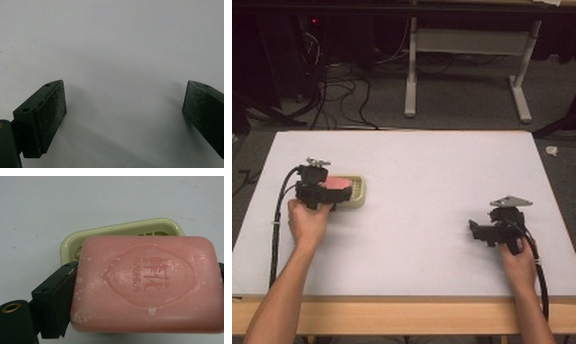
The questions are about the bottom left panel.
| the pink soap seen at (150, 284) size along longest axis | 6.6 cm |
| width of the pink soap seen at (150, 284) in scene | 4.3 cm |
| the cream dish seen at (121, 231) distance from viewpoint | 15.3 cm |
